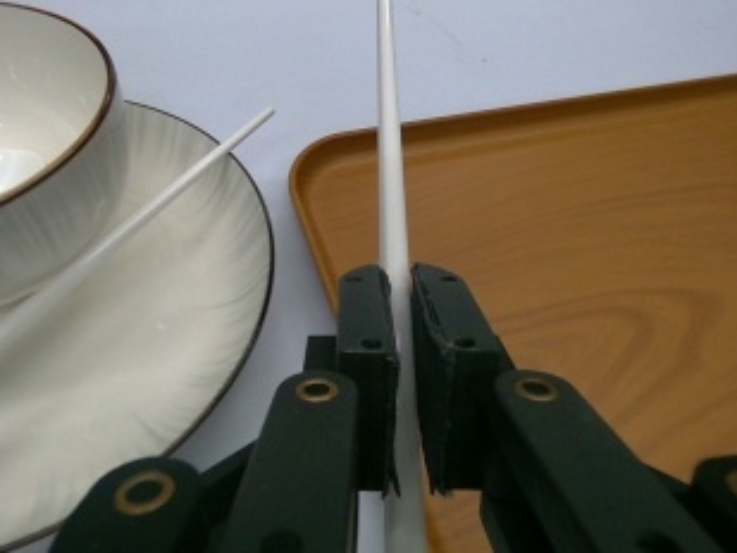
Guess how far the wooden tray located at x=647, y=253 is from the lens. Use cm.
23.2 cm
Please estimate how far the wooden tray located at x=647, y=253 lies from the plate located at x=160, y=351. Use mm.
205 mm
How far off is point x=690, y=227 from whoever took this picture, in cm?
24.5 cm
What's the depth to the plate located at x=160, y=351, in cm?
17.4 cm
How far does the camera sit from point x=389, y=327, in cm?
8.4 cm
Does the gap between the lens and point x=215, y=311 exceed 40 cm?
no
